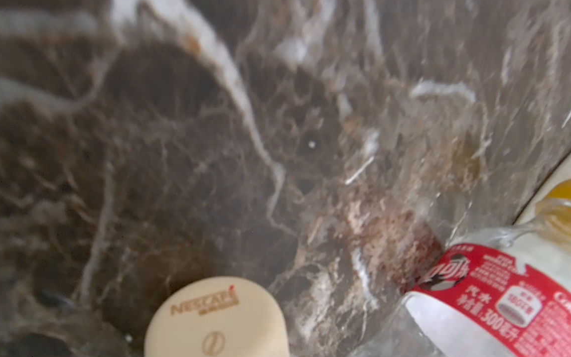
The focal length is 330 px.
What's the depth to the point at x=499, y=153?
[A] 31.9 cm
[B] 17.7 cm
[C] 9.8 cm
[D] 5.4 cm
[B] 17.7 cm

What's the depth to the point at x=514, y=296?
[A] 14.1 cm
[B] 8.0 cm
[A] 14.1 cm

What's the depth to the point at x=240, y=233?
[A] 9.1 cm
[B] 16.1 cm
[A] 9.1 cm

